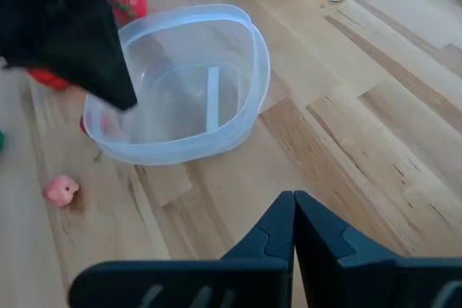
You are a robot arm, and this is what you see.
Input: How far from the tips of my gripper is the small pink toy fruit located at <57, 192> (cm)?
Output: 26.4 cm
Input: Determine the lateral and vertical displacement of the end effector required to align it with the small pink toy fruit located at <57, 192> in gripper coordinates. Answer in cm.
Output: 21.4 cm left, 7.0 cm down
